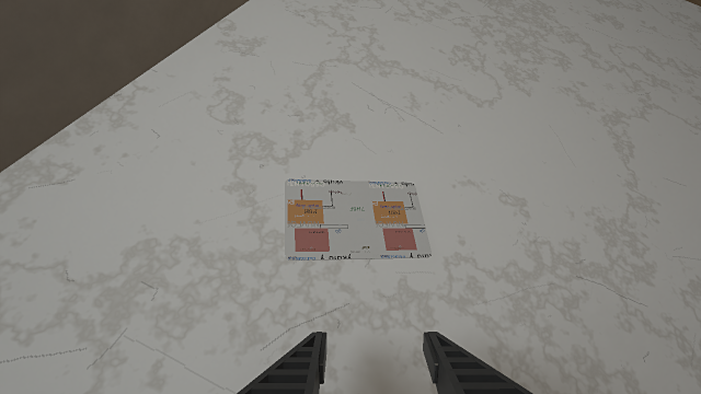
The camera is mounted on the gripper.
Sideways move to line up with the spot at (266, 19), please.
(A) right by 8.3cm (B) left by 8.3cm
B
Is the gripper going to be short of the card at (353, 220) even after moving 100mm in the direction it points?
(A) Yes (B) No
B
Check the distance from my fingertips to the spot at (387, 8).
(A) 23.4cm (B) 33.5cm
B
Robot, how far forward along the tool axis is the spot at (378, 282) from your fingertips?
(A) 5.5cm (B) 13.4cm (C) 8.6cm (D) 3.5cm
A
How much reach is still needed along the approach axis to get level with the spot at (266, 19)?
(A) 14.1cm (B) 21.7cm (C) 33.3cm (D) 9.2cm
B
